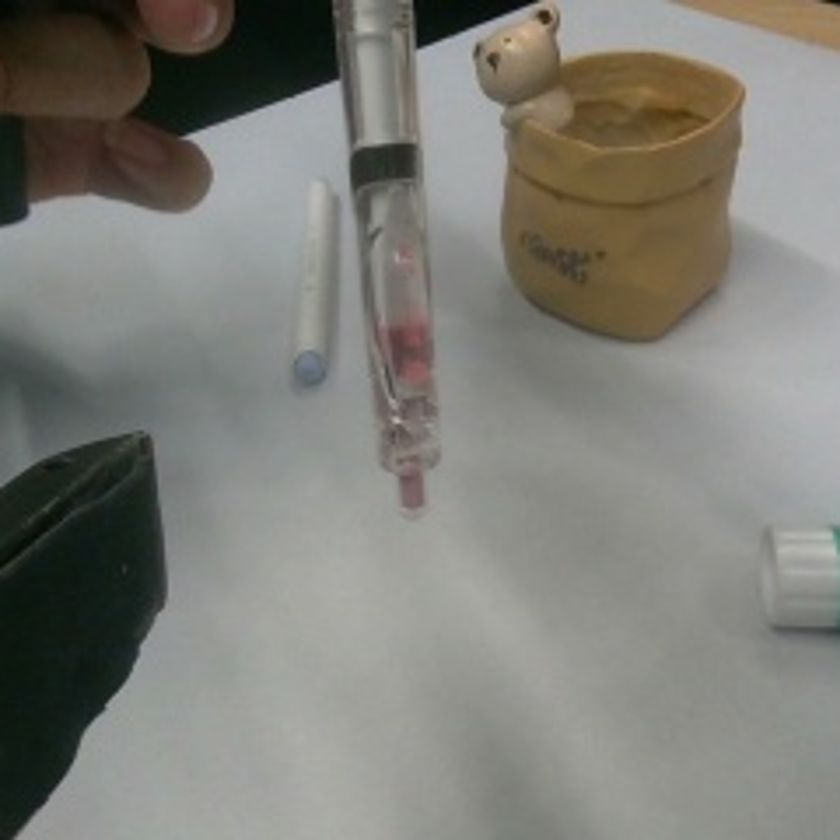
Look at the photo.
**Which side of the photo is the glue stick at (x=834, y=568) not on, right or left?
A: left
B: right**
A

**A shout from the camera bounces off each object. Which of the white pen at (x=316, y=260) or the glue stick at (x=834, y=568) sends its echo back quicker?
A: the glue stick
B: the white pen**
A

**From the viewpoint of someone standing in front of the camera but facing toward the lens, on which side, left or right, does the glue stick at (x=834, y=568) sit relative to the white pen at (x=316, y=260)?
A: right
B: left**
B

